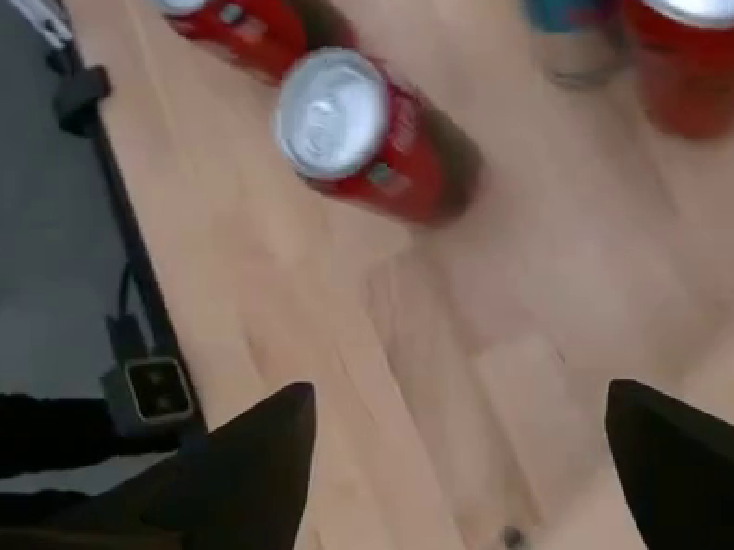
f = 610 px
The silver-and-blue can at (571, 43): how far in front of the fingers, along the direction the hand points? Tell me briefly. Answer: 21.7 centimeters along the approach axis.
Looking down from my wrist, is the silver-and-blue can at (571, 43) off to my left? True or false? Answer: False.
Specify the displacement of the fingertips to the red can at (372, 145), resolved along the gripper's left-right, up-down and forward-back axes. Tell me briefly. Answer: Head 2.6 centimeters left, 2.8 centimeters up and 15.6 centimeters forward.
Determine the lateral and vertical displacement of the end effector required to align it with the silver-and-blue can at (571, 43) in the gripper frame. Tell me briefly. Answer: It's 6.6 centimeters right and 6.9 centimeters up.
